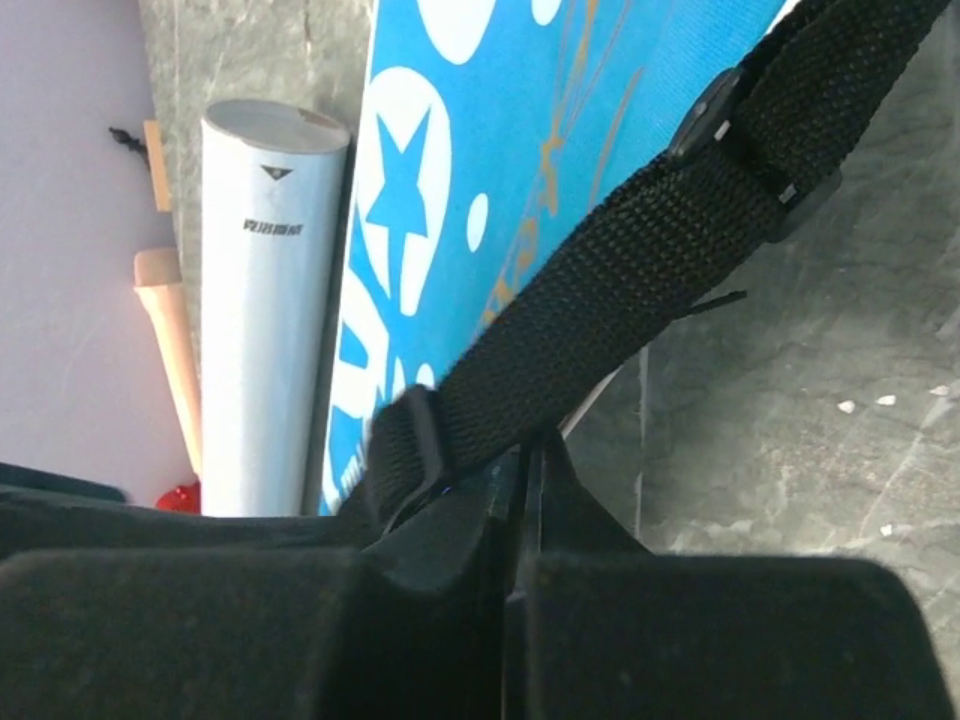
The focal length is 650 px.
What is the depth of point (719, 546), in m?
0.220
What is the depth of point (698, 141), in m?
0.090
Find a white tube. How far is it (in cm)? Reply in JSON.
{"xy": [275, 146], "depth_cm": 29.1}
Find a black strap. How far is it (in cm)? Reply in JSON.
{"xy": [774, 126], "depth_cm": 9.1}
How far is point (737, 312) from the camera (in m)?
0.197
